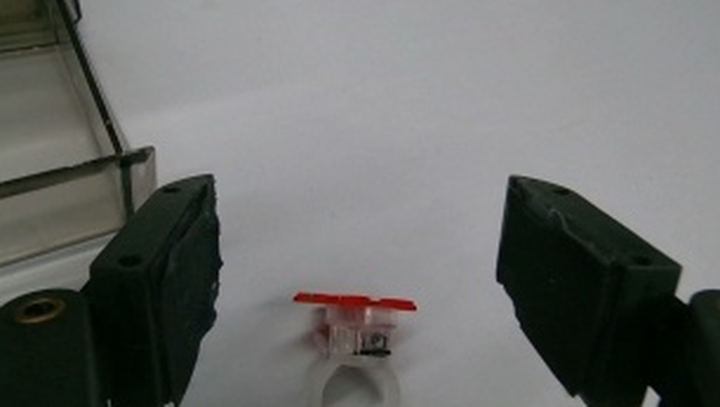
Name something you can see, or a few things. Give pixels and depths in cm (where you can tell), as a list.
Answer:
- small ring [356,379]
- white sheet [441,78]: 18.9 cm

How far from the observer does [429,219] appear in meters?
0.151

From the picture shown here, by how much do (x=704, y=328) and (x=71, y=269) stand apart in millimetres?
119

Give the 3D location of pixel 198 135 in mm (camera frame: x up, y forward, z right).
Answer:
(20, 143, -46)

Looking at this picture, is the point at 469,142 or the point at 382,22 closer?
the point at 469,142

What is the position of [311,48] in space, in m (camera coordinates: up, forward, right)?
(0.054, 0.178, -0.017)

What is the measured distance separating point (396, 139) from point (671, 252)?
9.8 cm

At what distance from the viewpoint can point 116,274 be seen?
0.063 m

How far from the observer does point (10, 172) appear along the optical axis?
0.397ft

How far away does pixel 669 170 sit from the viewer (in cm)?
19.9

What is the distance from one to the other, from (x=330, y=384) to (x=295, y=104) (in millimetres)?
86

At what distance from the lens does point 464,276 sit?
0.472 ft

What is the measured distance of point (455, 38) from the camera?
20.6 centimetres

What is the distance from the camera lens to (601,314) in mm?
72

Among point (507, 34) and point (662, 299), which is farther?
point (507, 34)

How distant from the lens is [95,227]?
11.4cm

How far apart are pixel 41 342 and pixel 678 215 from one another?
0.649ft

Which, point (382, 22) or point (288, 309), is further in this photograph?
point (382, 22)
